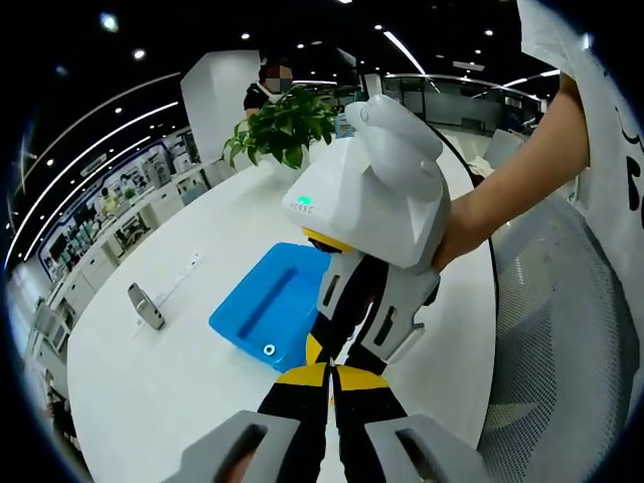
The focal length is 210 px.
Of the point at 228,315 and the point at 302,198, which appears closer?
the point at 302,198

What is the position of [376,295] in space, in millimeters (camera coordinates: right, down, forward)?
(29, 24, 138)

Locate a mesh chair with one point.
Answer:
[564,333]

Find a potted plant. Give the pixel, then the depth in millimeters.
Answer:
[287, 125], 500 millimeters

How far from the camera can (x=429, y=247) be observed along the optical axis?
9.7 centimetres

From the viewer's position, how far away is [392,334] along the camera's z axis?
4.94 inches

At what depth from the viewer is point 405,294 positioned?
121mm

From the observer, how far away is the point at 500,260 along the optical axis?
0.932 feet

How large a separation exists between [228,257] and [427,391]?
0.437 m

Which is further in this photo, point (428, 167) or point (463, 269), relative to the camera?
point (463, 269)

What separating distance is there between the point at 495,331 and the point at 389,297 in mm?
203

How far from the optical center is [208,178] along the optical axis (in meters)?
2.859

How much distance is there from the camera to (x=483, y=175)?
28.95 inches

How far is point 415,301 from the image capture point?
11.6cm

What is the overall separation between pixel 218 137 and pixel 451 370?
3.252m

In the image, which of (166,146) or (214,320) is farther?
(166,146)

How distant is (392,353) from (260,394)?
176 mm

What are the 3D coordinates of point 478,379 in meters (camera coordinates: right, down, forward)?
(0.162, 0.134, 0.168)

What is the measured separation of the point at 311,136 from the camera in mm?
610
